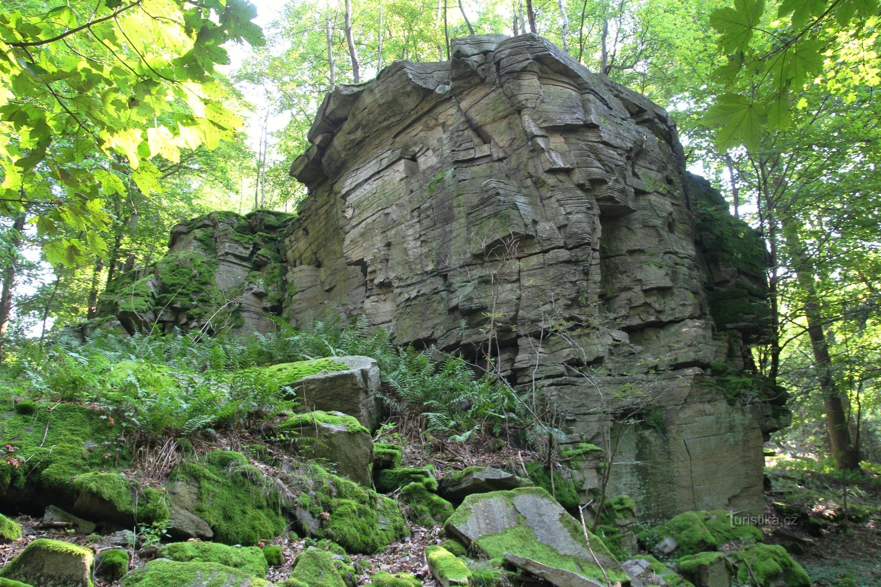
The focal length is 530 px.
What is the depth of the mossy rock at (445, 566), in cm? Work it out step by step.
Endpoints: (430, 545), (461, 585)
Actual span ≈ 39.4 cm
Apparent span = √((461 − 430)² + (585 − 545)²) = 51 px
Depth = focal length × actual span / apparent span = 530 × 39.4 / 51 = 409.5 cm
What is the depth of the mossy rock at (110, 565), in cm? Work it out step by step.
Endpoints: (112, 548), (112, 582)
Actual span ≈ 19.8 cm
Apparent span = 582 − 548 = 34 px
Depth = focal length × actual span / apparent span = 530 × 19.8 / 34 = 308.6 cm
